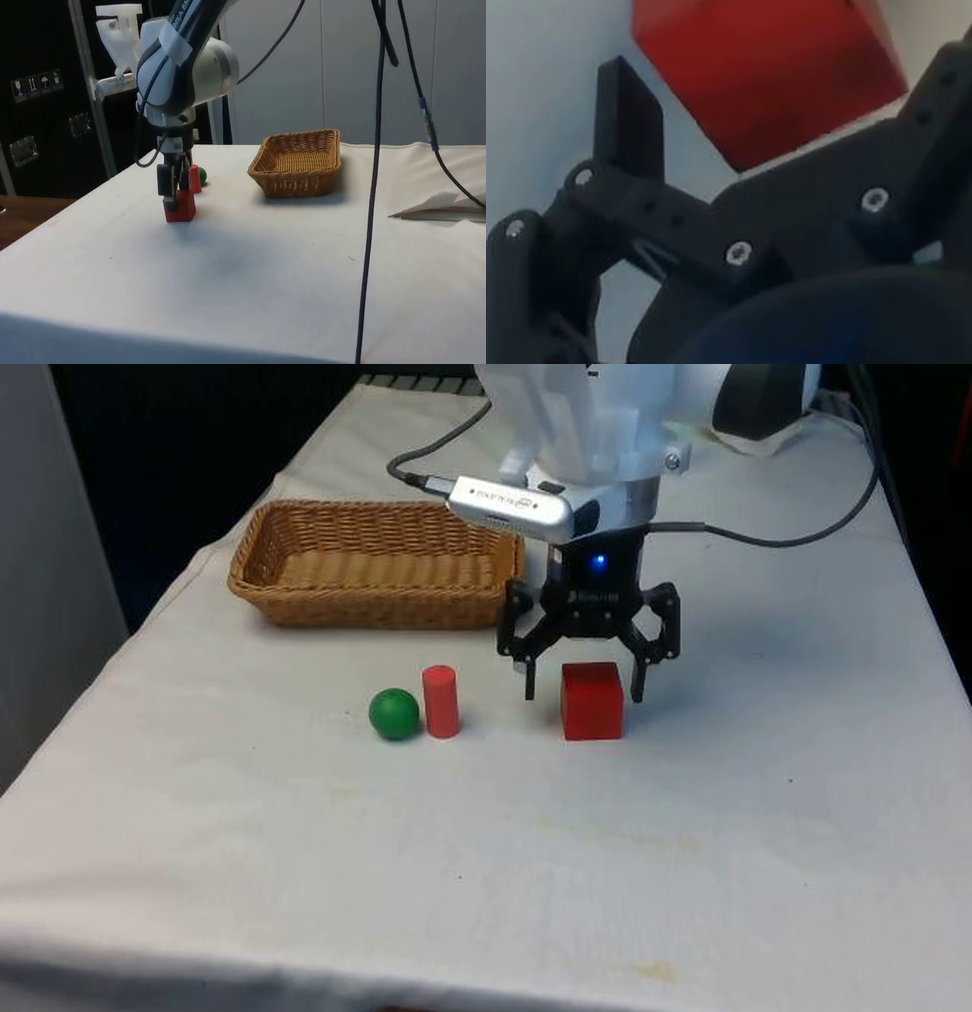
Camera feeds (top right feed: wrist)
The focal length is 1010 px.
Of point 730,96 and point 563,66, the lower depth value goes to point 730,96.
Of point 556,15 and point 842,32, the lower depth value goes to point 842,32.
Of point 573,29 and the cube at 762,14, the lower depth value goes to the cube at 762,14.
